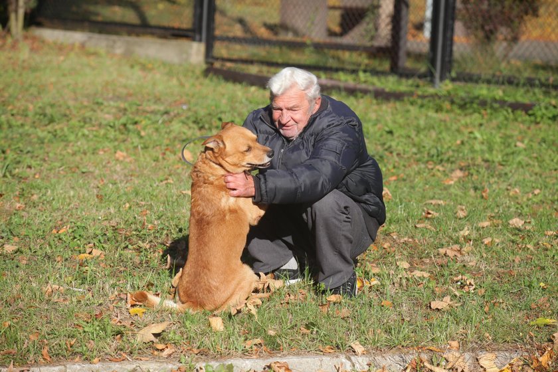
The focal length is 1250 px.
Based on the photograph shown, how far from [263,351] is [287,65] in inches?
632

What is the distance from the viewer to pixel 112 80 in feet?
72.2

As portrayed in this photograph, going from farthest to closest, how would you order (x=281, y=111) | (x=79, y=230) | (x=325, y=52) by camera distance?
(x=325, y=52) > (x=79, y=230) > (x=281, y=111)

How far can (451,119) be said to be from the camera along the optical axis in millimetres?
18484

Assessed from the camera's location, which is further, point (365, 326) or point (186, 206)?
point (186, 206)

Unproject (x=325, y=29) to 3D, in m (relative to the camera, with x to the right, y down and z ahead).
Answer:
(1.01, -3.37, 26.86)

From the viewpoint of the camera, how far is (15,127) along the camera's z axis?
16422mm

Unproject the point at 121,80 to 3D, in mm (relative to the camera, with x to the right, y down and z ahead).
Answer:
(-2797, -1879, 22094)

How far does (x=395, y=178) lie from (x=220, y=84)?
8.04 m

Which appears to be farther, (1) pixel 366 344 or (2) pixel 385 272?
(2) pixel 385 272

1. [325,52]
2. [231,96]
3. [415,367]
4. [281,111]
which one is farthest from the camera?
[325,52]

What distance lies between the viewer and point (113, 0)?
29.5 meters

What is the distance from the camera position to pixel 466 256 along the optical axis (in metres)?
10.5

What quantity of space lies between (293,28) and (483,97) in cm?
832

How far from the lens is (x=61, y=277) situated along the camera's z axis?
9.16 meters

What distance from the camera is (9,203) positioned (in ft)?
39.1

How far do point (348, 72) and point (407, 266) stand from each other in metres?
12.4

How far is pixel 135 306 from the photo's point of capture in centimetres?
832

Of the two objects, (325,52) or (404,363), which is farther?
(325,52)

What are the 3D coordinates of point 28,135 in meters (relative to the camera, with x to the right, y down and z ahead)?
(-3.22, -0.66, 16.06)

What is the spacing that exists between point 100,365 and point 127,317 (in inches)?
44.1

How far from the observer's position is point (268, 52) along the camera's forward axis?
25.5 m

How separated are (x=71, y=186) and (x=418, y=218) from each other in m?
3.70
